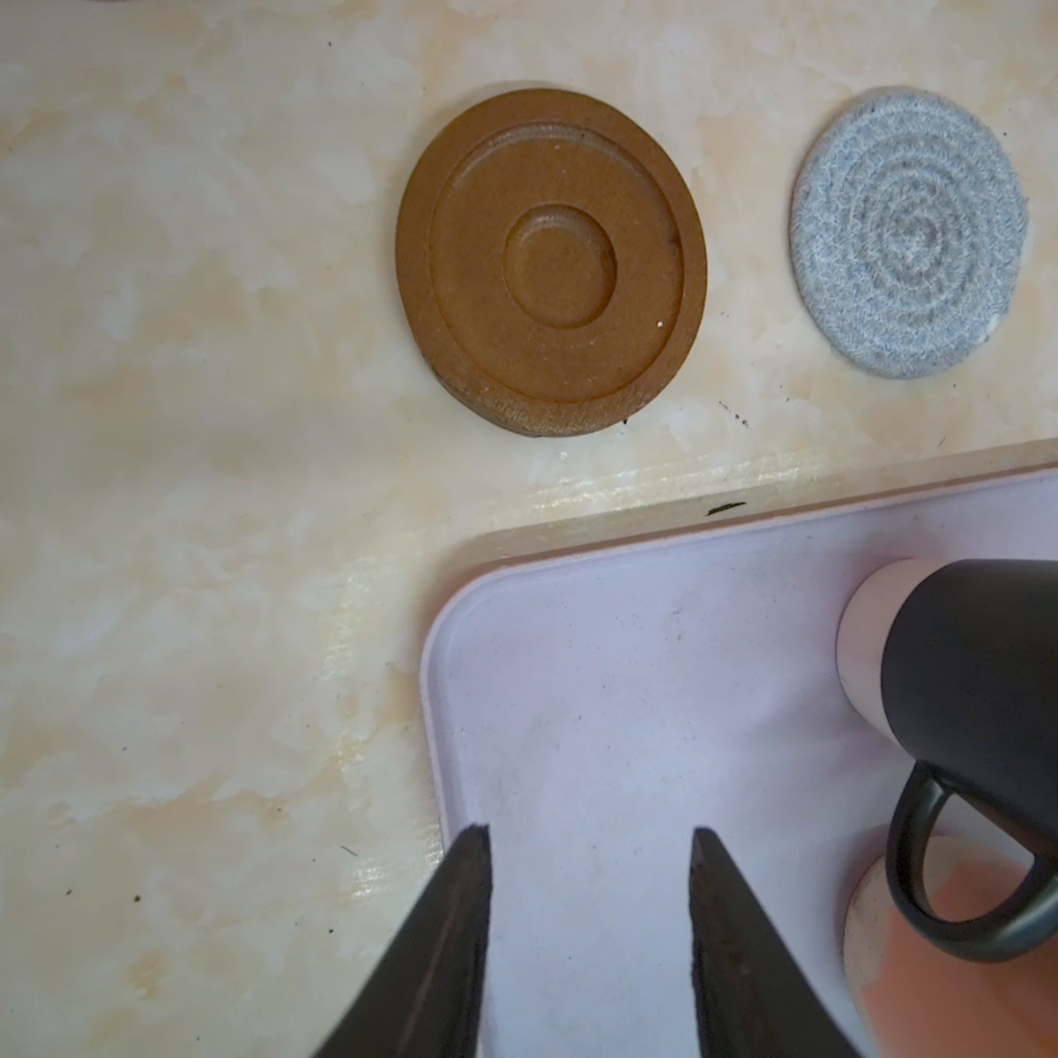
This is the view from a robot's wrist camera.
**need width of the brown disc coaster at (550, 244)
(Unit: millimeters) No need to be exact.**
108mm

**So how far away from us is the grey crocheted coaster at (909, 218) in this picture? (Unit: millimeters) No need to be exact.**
237mm

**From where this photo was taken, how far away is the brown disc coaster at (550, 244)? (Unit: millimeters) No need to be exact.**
209mm

